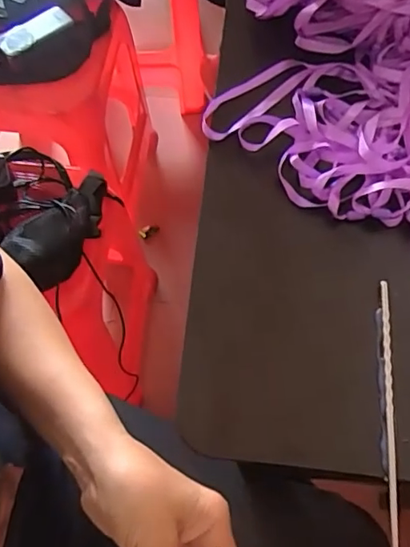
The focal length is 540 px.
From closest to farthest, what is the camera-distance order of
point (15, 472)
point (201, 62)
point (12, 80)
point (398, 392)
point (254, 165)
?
point (15, 472), point (398, 392), point (254, 165), point (12, 80), point (201, 62)

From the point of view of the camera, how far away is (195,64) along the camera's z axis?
4.587 ft

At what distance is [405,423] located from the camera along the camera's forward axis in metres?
0.391

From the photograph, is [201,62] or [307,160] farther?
[201,62]

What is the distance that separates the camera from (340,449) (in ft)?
1.251

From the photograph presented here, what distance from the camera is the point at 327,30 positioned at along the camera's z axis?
1.775 feet

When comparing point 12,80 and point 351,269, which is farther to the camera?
point 12,80

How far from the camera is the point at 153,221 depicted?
1337mm

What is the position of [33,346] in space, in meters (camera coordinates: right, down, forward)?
(-0.126, 0.053, 0.396)

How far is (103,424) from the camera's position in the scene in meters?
0.354

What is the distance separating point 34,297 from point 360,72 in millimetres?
375

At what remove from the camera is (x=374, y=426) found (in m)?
0.389

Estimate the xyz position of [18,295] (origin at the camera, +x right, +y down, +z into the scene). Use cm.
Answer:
(-14.5, 1.7, 41.8)

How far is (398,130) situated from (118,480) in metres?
0.372

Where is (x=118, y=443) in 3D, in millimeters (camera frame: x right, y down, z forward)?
(-55, 108, 346)

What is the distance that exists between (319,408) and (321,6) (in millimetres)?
368

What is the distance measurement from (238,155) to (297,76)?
10.5 centimetres

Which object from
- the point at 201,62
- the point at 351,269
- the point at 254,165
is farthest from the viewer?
the point at 201,62

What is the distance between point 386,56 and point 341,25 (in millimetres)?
54

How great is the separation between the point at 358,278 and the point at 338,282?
17 mm

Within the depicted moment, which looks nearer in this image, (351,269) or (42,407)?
(42,407)

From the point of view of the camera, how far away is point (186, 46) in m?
1.354

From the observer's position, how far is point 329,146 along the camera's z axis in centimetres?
47.3
